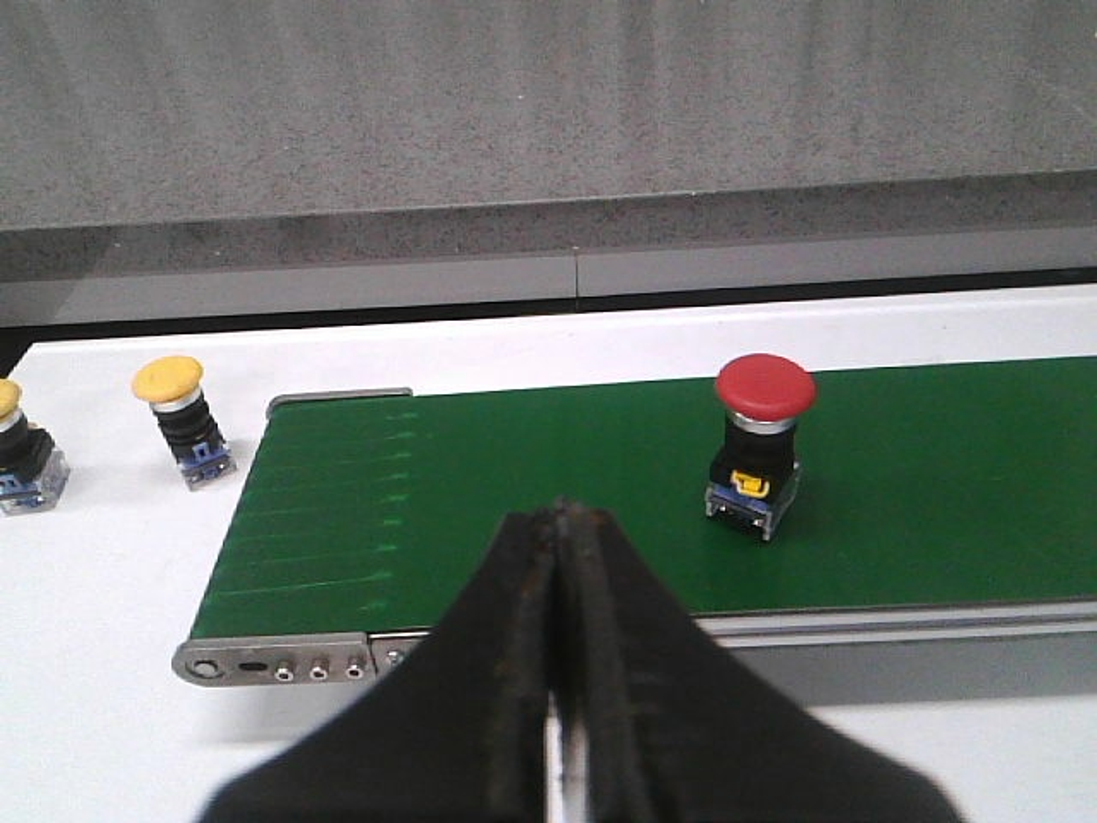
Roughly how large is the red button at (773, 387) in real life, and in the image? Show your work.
True size ≈ 3.9 cm
Edge pixels: (717, 387), (815, 387)
Size in the image = 815 - 717 = 98 px
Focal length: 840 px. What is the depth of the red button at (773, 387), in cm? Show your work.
Depth = focal length * true size / size in the image = 840 * 3.9 / 98 = 33.4 cm
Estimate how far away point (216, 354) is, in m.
0.614
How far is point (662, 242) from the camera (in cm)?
59.1
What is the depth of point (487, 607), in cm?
8.8
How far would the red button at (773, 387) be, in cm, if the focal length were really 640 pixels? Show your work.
Depth = focal length * true size / size in the image = 640 * 3.9 / 98 = 25.5 cm
